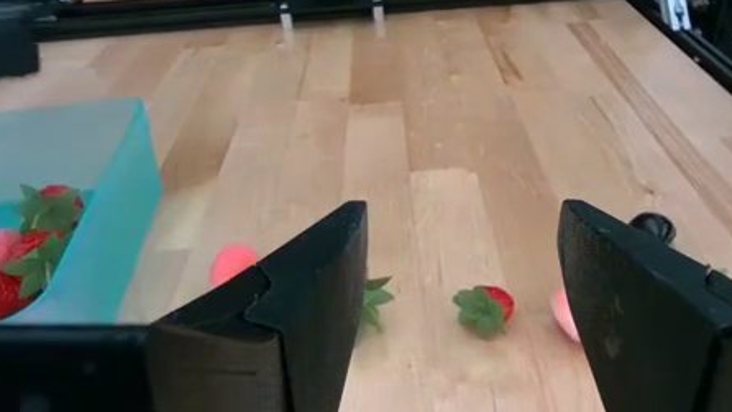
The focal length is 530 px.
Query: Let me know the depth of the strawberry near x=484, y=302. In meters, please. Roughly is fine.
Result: Depth: 0.26 m.
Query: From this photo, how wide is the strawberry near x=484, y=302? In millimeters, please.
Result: 26 mm wide.
